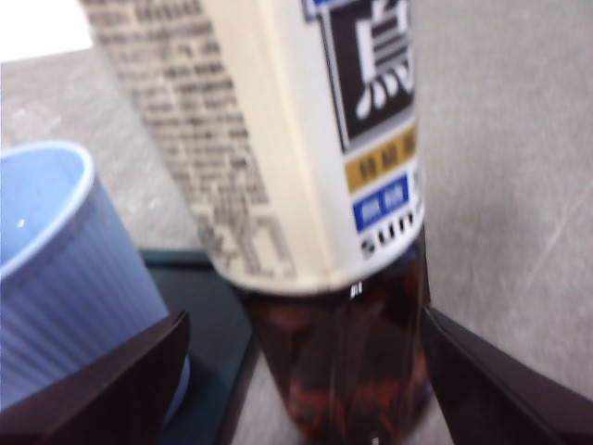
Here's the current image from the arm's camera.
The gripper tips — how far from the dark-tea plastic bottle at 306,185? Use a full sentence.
Measured at the fingertips, my distance to the dark-tea plastic bottle at 306,185 is 54 mm.
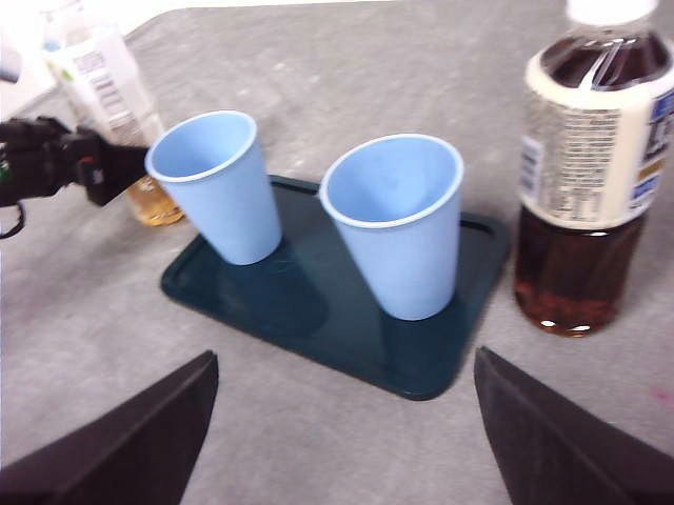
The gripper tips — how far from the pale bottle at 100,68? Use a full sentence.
Measured at the fingertips, my distance to the pale bottle at 100,68 is 333 mm.
